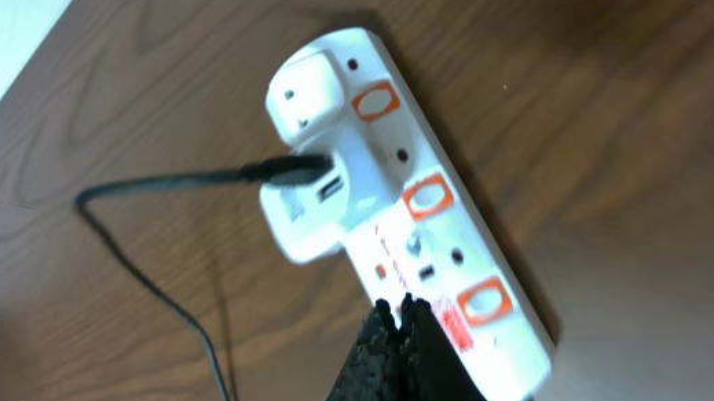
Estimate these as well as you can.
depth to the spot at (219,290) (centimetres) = 32.1
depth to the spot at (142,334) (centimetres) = 37.1
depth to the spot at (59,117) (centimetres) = 41.9
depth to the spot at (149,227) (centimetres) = 35.9
